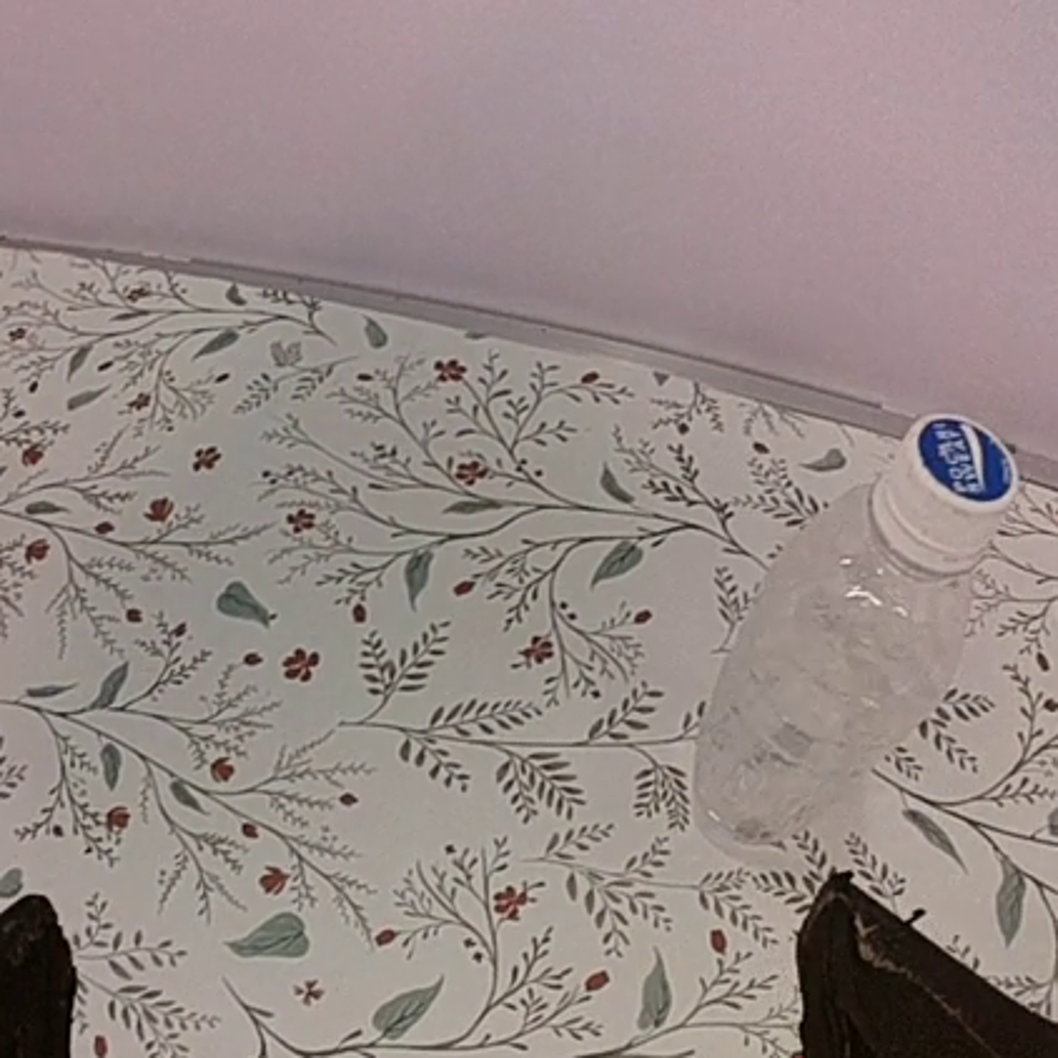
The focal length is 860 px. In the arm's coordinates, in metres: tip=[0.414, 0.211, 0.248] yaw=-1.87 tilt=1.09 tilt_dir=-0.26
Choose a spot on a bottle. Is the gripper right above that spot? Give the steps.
Bottle: pixel (846, 653)
Where the gripper would land: (491, 1024)
Offset right in the image ≈ 0.104 m
Offset up in the image ≈ 0.077 m
Image right, in the arm's axes = (cos(yaw), sin(yaw)) = (cos(-1.87), sin(-1.87)) = (-0.295, -0.956)
Image up, in the arm's axes = (-sin(yaw), cos(yaw)) = (0.956, -0.295)
Move = offset right * image right + offset up * image up = 0.104 * (-0.295, -0.956) + 0.077 * (0.956, -0.295) = (0.043, -0.122) m
Goal = tip + move = (0.414, 0.211) + (0.043, -0.122) = (0.457, 0.089) m
Length of the move = sqrt(0.043^2 + (-0.122)^2) = 0.129 m
Lined up (within 0.02 m)? 0.129 >= 0.02, so no
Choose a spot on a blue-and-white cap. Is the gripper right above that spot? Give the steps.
Blue-and-white cap: pixel (946, 495)
Where the gripper would land: (491, 1024)
Offset right in the image ≈ 0.111 m
Offset up in the image ≈ 0.081 m
Image right, in the arm's axes = (cos(yaw), sin(yaw)) = (cos(-1.87), sin(-1.87)) = (-0.295, -0.956)
Image up, in the arm's axes = (-sin(yaw), cos(yaw)) = (0.956, -0.295)
Move = offset right * image right + offset up * image up = 0.111 * (-0.295, -0.956) + 0.081 * (0.956, -0.295) = (0.045, -0.130) m
Goal = tip + move = (0.414, 0.211) + (0.045, -0.130) = (0.459, 0.081) m
Length of the move = sqrt(0.045^2 + (-0.130)^2) = 0.138 m
Lined up (within 0.02 m)? 0.138 >= 0.02, so no
